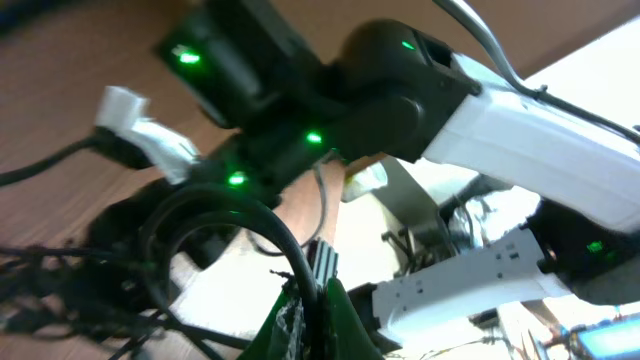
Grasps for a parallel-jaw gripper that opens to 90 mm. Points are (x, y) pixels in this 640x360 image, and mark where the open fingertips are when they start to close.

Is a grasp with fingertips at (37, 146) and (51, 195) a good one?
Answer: Yes

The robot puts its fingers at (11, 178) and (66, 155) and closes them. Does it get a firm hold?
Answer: Yes

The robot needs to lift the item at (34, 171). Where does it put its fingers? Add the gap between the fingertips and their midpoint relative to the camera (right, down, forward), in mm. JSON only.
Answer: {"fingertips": [[24, 186], [60, 154]], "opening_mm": 53, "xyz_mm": [-295, -12, 342]}

